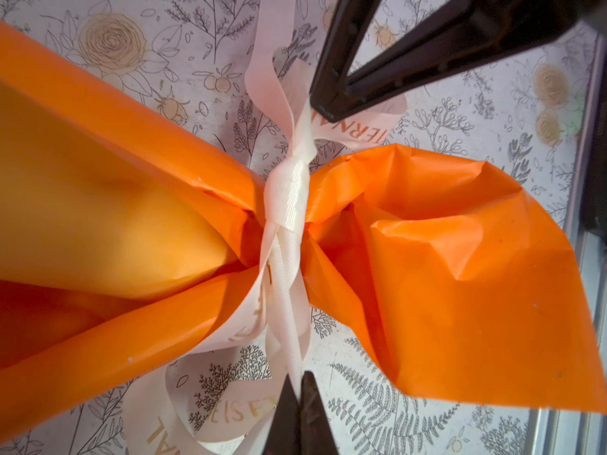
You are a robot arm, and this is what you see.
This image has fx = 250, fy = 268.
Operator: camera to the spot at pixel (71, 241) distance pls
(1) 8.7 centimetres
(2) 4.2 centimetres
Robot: (1) 8.7 centimetres
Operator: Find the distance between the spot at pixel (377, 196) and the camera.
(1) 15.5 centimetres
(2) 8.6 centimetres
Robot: (1) 15.5 centimetres
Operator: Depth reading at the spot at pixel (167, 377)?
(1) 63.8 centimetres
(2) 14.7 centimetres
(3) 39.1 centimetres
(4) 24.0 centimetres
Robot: (2) 14.7 centimetres
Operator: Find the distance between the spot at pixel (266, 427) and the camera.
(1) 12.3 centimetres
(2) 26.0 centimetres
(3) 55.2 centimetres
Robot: (1) 12.3 centimetres
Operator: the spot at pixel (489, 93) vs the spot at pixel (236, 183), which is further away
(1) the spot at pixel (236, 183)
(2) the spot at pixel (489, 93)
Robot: (2) the spot at pixel (489, 93)
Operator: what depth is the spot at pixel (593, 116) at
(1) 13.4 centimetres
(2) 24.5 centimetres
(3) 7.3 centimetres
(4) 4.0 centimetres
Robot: (2) 24.5 centimetres
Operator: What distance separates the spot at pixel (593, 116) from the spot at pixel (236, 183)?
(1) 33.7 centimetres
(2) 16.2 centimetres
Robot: (1) 33.7 centimetres
